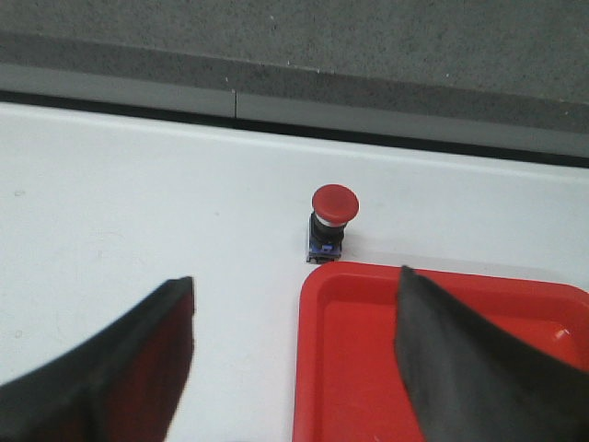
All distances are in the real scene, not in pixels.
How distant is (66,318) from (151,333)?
0.323 meters

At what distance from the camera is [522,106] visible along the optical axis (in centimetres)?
45.5

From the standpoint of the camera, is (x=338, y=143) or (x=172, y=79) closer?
(x=172, y=79)

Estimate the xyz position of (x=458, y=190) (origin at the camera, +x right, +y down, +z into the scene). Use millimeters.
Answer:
(177, -11, 492)

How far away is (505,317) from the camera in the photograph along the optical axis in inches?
15.85

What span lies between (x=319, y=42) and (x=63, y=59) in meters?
0.252

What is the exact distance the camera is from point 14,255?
15.29 inches

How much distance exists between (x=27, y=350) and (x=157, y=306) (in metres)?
0.314

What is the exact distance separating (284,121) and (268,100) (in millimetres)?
38

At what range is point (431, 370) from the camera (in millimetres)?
94

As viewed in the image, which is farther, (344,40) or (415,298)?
(344,40)

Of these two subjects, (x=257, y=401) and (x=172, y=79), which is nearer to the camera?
(x=257, y=401)

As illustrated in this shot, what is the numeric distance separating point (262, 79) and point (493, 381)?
1.330 feet

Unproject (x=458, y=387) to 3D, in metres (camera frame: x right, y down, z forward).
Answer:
(0.030, 0.034, 0.083)

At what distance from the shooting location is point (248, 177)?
47.0 centimetres

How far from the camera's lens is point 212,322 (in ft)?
1.222

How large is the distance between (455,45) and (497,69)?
0.052 meters

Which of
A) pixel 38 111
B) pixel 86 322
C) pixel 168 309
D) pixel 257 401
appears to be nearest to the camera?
pixel 168 309

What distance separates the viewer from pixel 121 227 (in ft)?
1.365

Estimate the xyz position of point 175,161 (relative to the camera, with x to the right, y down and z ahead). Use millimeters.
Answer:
(-125, -41, 471)

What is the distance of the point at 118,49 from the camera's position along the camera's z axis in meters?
0.426

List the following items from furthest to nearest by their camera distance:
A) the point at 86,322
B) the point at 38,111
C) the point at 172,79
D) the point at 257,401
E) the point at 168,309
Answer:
the point at 38,111
the point at 172,79
the point at 86,322
the point at 257,401
the point at 168,309

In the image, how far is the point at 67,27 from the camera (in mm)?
430
